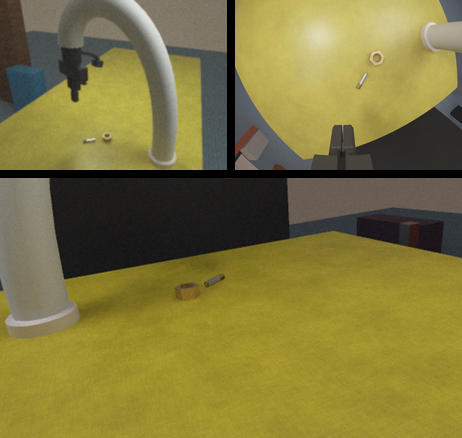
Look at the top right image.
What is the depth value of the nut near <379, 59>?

24.2 cm.

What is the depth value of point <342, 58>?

24.9 cm.

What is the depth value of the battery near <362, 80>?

25.7 cm.

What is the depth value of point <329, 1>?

20.1 cm.

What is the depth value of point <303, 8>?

20.3 cm.

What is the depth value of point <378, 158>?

47.6 cm.

